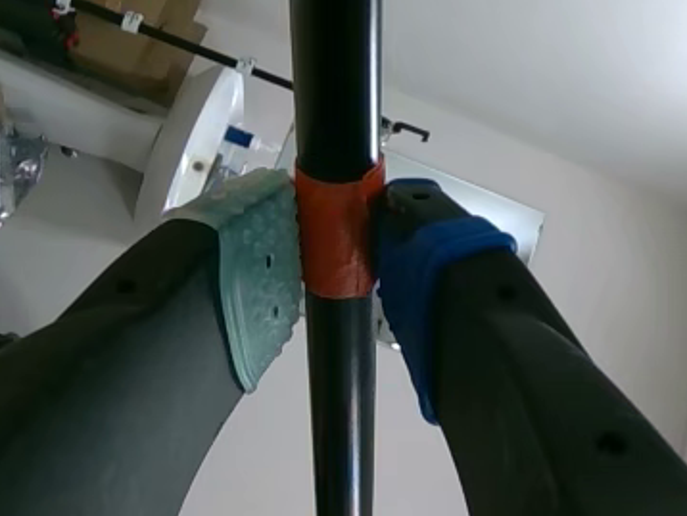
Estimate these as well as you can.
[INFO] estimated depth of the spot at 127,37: 2.24 m
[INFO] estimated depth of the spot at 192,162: 2.16 m
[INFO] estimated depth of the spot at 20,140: 2.14 m
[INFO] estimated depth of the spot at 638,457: 0.06 m
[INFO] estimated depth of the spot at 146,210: 2.13 m
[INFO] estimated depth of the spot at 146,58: 2.24 m
